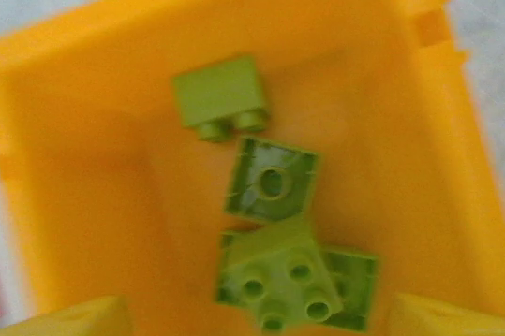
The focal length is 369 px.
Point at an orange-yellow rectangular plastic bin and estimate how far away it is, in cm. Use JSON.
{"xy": [68, 184], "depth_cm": 11.5}
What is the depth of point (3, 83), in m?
0.10
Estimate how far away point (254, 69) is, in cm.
13.2
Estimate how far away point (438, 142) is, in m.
0.08
